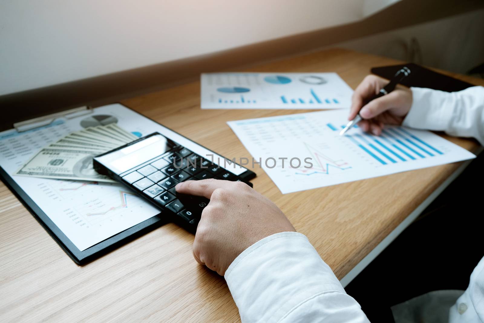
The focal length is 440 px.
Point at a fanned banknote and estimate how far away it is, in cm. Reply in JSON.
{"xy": [76, 154], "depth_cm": 50.5}
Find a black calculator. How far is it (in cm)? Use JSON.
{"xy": [164, 173], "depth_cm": 45.7}
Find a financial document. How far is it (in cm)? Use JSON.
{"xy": [338, 154], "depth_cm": 53.7}
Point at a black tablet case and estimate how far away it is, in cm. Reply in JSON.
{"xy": [422, 77], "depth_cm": 76.9}
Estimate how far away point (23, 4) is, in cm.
51.6
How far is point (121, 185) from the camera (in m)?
0.463
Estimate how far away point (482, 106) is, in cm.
61.2
